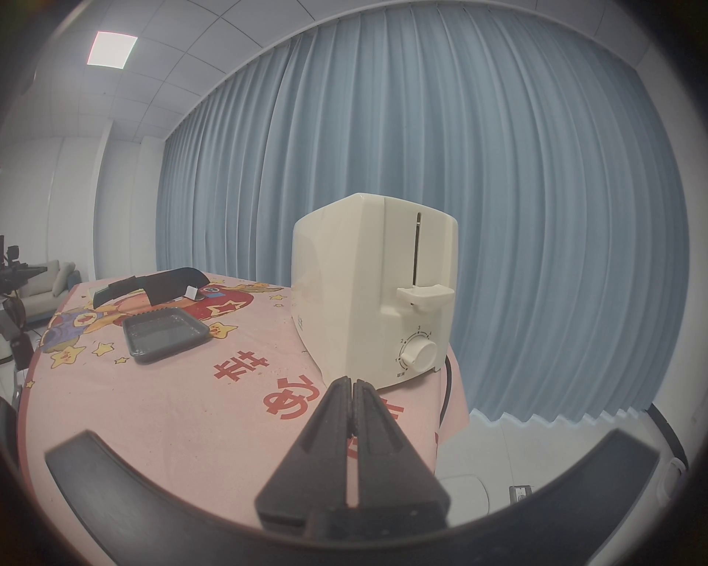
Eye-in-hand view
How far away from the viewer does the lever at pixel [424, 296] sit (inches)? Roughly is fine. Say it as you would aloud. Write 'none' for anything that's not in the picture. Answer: Five inches.
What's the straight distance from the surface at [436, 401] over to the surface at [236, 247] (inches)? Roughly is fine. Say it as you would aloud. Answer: Sixty-one inches.
